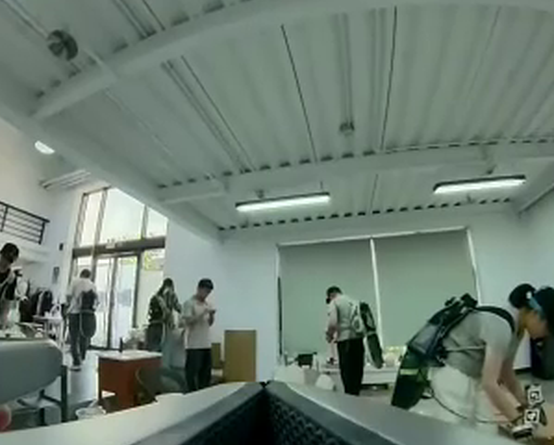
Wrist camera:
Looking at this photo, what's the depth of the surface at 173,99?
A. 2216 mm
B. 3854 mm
A
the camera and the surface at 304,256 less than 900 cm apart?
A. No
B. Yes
B
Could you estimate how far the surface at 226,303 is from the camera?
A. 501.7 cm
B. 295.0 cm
A
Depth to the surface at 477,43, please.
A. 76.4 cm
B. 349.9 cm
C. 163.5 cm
C
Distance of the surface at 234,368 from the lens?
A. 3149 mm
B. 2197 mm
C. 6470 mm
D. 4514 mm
D
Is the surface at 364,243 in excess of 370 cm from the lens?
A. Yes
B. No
A
